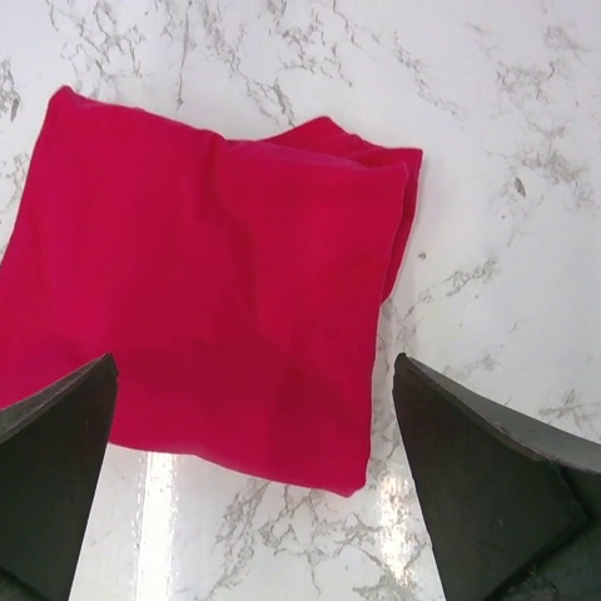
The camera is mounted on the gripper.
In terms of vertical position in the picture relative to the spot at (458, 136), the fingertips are further down.
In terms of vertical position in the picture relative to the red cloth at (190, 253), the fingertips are further down.
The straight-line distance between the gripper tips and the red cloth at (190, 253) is 16.7 centimeters.
